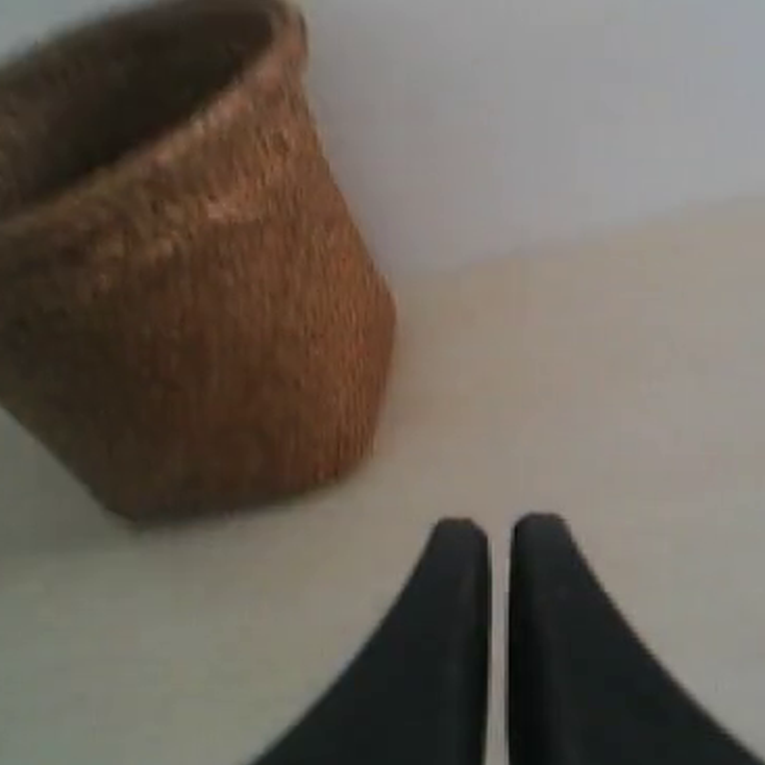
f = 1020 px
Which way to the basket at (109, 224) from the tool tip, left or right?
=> Easy: left.
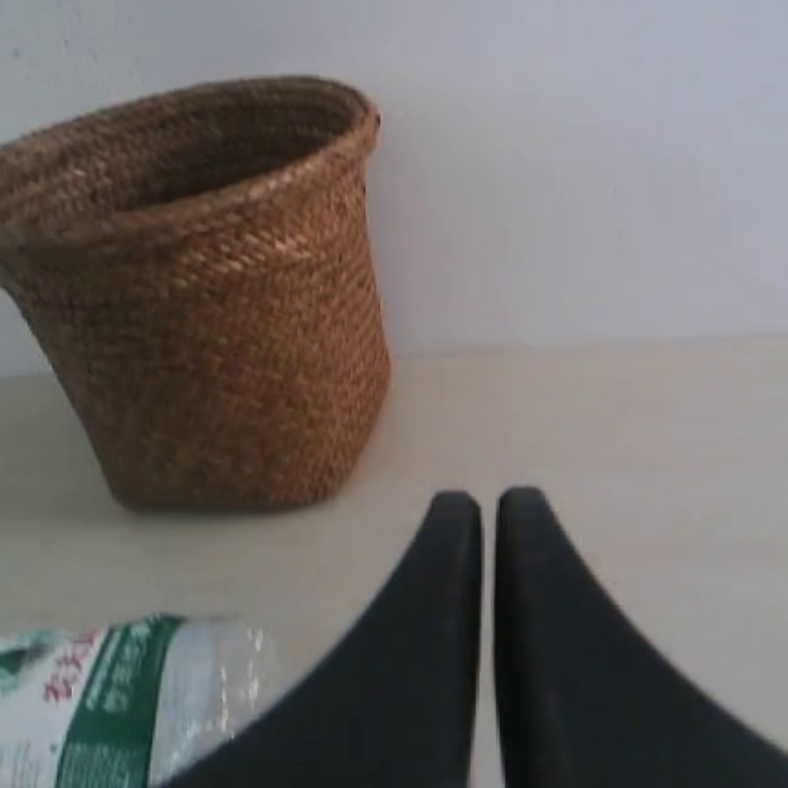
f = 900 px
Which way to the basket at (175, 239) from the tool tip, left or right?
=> Easy: left.
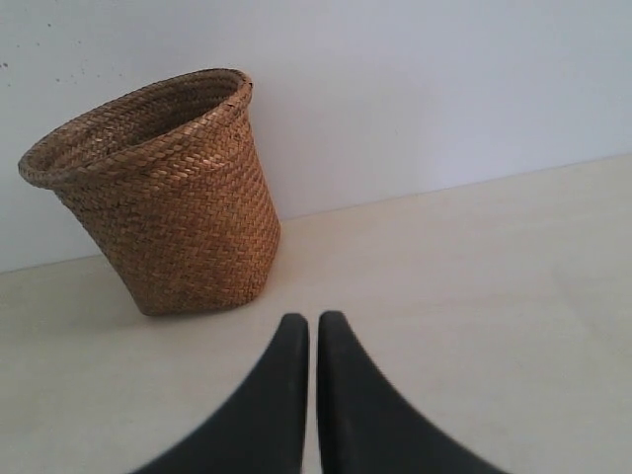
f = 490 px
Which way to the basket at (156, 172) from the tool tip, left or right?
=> Easy: left.
